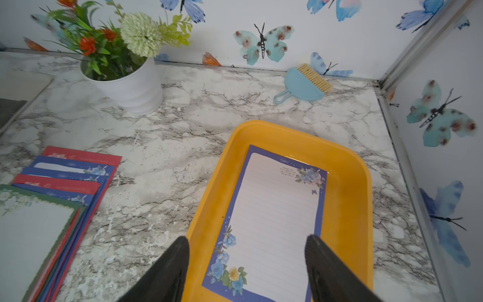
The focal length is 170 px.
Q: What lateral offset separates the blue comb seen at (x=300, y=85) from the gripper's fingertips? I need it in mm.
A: right by 151 millimetres
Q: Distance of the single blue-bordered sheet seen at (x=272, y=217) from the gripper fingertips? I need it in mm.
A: 226 millimetres
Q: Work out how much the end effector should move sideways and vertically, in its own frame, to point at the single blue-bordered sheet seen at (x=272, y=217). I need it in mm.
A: right by 51 millimetres, down by 150 millimetres
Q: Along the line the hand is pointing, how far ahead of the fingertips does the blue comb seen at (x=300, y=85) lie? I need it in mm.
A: 411 millimetres
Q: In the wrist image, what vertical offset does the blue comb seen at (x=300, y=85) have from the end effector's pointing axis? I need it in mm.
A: up by 31 millimetres
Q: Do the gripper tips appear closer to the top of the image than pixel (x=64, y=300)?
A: yes
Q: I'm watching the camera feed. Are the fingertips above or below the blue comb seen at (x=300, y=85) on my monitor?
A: below
